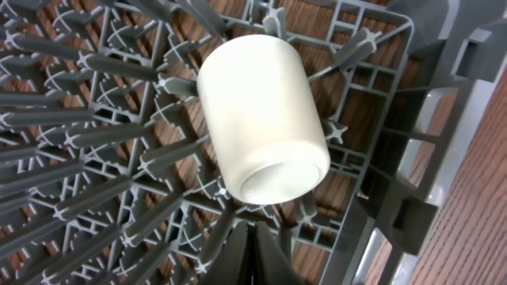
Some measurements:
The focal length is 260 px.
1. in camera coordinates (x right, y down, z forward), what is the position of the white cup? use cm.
0.5, -1.1, 12.5
